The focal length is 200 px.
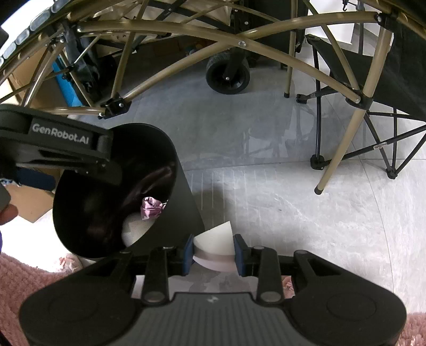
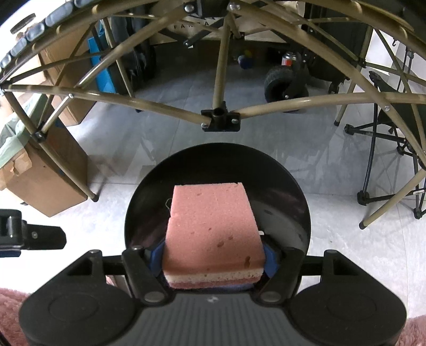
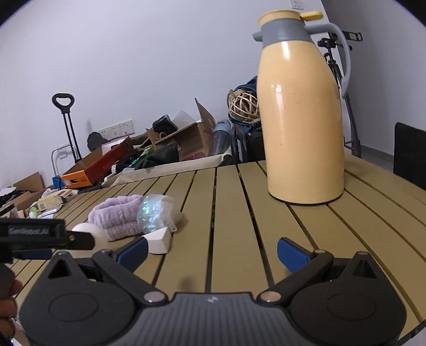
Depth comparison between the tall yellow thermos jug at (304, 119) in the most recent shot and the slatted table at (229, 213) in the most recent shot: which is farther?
slatted table
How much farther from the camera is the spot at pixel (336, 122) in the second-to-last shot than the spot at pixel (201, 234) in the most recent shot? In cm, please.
37.3
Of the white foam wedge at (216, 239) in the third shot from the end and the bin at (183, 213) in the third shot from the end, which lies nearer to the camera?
white foam wedge
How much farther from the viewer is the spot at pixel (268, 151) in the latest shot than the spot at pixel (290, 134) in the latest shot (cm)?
5.1
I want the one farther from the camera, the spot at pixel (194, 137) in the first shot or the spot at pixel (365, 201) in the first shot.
spot at pixel (194, 137) in the first shot
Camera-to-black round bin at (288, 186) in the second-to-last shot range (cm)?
24.6
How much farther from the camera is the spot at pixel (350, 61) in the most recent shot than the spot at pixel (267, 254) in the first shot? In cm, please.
10.0
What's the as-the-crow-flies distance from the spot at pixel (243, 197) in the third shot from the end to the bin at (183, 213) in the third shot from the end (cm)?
26.8
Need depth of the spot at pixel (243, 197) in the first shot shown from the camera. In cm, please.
50.8
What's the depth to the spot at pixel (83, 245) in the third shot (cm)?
16.8
